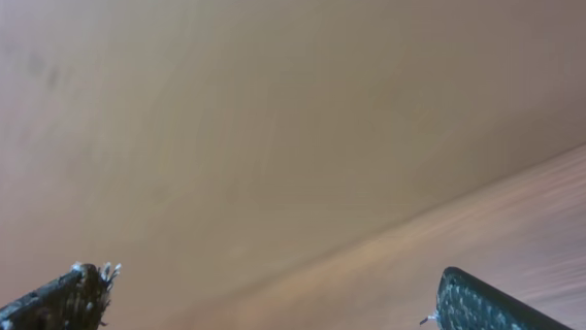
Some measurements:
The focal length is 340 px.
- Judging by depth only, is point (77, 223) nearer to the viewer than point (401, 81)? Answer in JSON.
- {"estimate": false}
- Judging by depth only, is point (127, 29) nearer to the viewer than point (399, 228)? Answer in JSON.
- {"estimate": true}
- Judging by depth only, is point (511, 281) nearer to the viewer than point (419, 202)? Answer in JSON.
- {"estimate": true}
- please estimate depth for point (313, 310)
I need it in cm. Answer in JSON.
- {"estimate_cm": 56.6}
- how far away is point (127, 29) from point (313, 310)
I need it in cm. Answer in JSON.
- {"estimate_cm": 50.0}
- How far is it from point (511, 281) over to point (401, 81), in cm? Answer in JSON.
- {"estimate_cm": 27.2}
